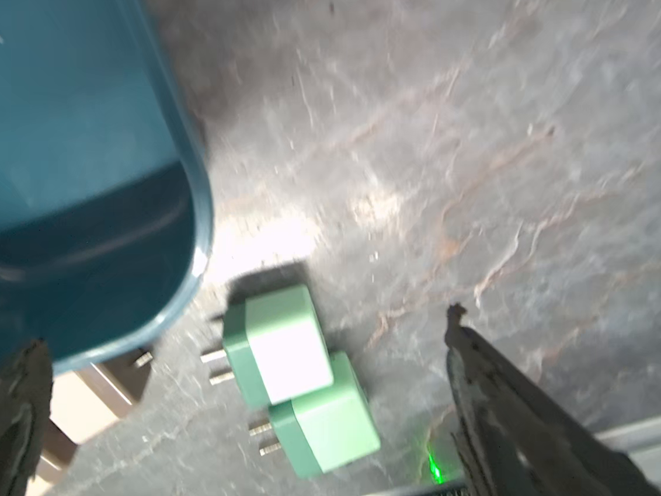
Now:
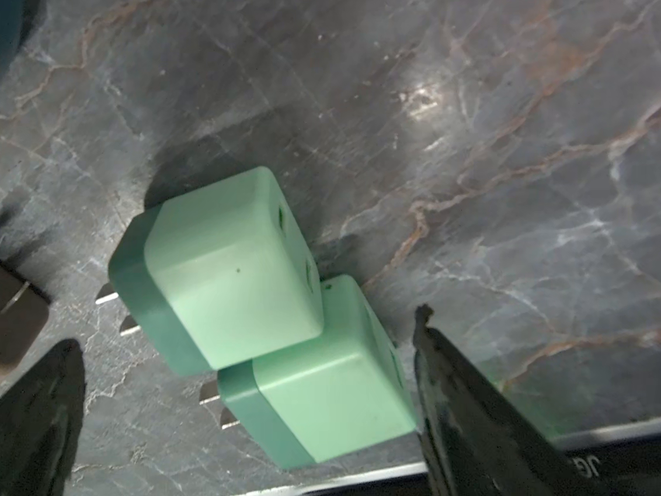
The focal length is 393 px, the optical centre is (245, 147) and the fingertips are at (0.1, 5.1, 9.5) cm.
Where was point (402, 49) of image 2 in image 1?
[376, 234]
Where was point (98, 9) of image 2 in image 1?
[230, 199]
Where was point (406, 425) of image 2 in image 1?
[376, 444]
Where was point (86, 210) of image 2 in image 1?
[193, 302]
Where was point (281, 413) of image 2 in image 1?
[306, 434]
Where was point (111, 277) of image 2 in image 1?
[222, 341]
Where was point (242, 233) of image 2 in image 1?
[299, 318]
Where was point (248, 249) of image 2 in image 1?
[302, 333]
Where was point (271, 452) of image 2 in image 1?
[295, 463]
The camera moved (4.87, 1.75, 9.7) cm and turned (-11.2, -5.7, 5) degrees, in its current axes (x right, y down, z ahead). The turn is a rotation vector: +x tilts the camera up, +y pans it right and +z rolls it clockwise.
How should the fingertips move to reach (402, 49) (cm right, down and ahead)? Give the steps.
Same point in image 1: (376, 234)
Lens distortion: small, but non-square pixels can throw off triangulation
Estimated depth: about 9.4 cm
Right of the camera: about 3.8 cm
Down from the camera: about -2.2 cm
Offset = (right, down, depth) - fingertips = (3.8, -2.2, 9.4) - (0.1, 5.1, 9.5) = (3.7, -7.3, -0.1) cm
Between the fingers? no
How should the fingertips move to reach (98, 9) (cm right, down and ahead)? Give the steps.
Same point in image 1: (230, 199)
Lens distortion: small
Without the rotation = (230, 199) rotated by (11.2, 5.7, -5) degrees = (270, 121)
Parallax in x = 270 - 98 = 172 px
Pixels from centre = 270 - 245 = 25 px
Depth = (focal length * move right - pixels from centre * move ahead) / parallax = (393 * 4.87 - 25 * 9.7) / 172 = (1913.91 - 242.5) / 172 = 1671.41 / 172 = 9.7 cm
Right of the camera: about -3.6 cm
Down from the camera: about -3.2 cm
Offset = (right, down, depth) - fingertips = (-3.6, -3.2, 9.7) - (0.1, 5.1, 9.5) = (-3.7, -8.3, 0.2) cm
Between the fingers? no
